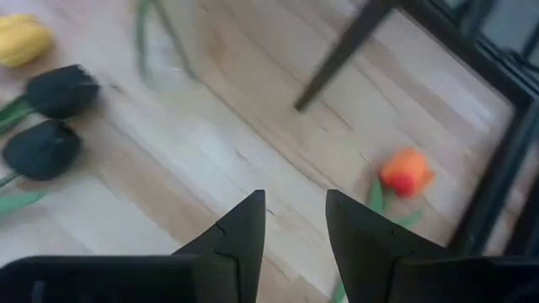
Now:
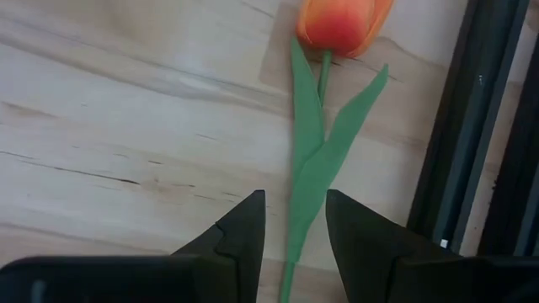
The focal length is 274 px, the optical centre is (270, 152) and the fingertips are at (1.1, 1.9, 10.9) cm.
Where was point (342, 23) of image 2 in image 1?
[405, 180]
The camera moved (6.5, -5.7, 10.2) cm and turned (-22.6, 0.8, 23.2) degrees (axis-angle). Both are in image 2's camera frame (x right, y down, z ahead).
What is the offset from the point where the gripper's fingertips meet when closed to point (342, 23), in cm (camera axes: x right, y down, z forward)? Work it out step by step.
Same point in image 1: (405, 180)
Lens distortion: small
Corrected for the turn = (405, 180) rotated by (22.6, -0.8, -23.2) degrees = (388, 12)
Disparity in x = 388 - 342 = 46 px
Pixels from centre = 388 - 270 = 118 px
Depth = (focal length * move right - pixels from centre * move ahead) / disparity = (274 * 6.5 - 118 * 10.2) / 46 = (1781 - 1203.6) / 46 = 577.4 / 46 = 12.6 cm
Right of the camera = (x - centre x) * depth / focal length = (342 - 270) * 12.6 / 274 = 3.3 cm
Down from the camera = (y - centre y) * depth / focal length = (23 - 152) * 12.6 / 274 = -5.9 cm
From the fingertips = (right, down, depth) - fingertips = (3.3, -5.9, 12.6) - (1.1, 1.9, 10.9) = (2.2, -7.8, 1.7) cm
Would closing now pinch that exact spot? no
